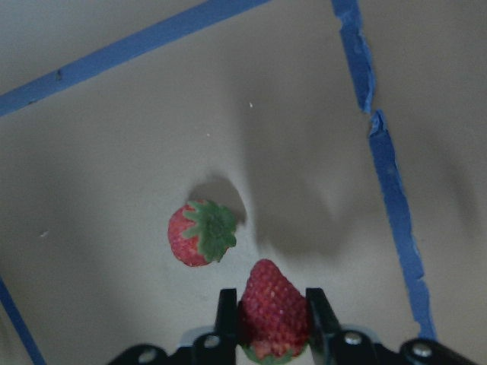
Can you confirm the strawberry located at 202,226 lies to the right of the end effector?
no
